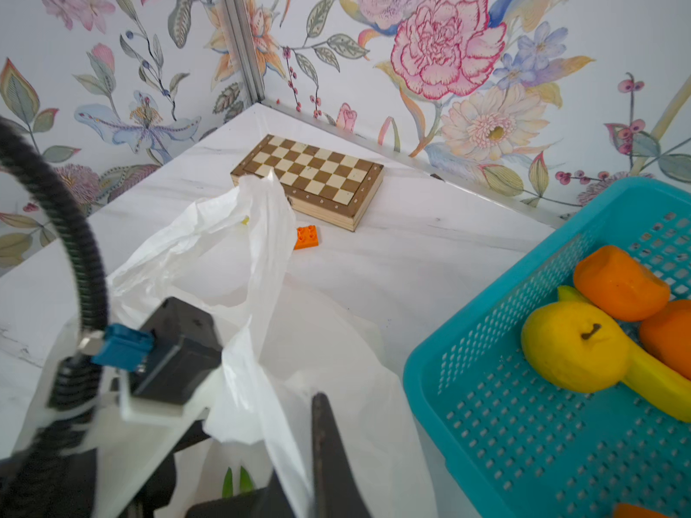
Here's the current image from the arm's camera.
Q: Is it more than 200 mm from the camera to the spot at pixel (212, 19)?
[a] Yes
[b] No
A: [a] Yes
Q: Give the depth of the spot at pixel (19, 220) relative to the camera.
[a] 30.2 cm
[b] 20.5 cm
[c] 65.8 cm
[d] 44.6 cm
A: [d] 44.6 cm
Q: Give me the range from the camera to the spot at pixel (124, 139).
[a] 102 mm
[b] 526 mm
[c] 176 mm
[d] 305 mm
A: [b] 526 mm
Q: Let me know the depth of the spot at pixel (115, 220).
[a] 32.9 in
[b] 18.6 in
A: [b] 18.6 in
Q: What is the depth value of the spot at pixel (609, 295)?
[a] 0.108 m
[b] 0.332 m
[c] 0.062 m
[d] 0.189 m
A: [b] 0.332 m
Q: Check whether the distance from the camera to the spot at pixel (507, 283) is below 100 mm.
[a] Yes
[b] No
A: [b] No
